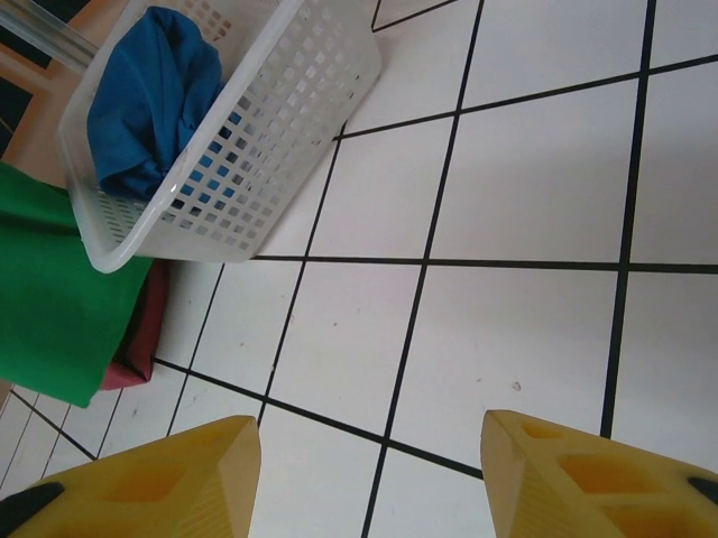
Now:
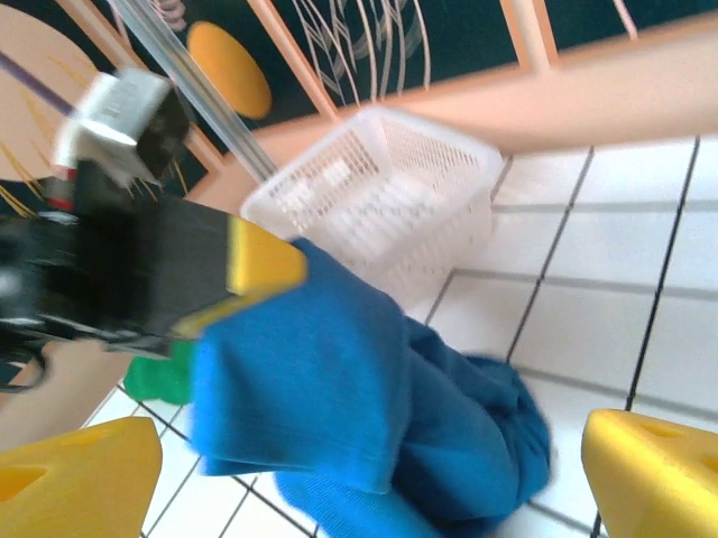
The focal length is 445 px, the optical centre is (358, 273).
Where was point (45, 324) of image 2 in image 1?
moved
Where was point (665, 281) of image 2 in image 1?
[656, 50]
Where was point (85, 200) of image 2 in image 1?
out of view
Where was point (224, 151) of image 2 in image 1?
[46, 62]
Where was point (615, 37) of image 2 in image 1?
out of view
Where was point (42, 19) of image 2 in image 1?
out of view
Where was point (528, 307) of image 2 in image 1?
[447, 159]
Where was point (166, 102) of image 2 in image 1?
moved
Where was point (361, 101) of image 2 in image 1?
out of view
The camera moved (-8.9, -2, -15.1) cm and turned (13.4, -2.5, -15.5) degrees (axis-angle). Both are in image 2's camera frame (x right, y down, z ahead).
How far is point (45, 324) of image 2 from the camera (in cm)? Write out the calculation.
In image 1: it moved, so can't triangulate
Depth ~ 16.1 cm
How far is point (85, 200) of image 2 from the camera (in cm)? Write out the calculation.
In image 1: out of view, so can't triangulate
Depth ~ 16.5 cm
